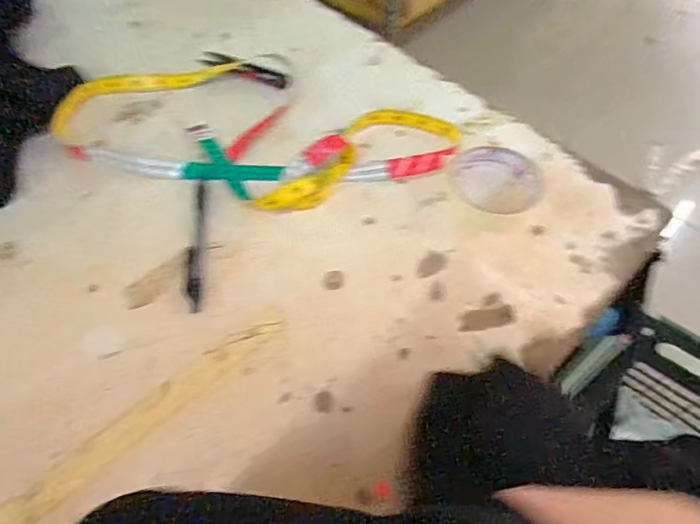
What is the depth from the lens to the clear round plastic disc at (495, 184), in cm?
45.1
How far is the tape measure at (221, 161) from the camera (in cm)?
48.7
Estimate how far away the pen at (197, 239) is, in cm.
41.7
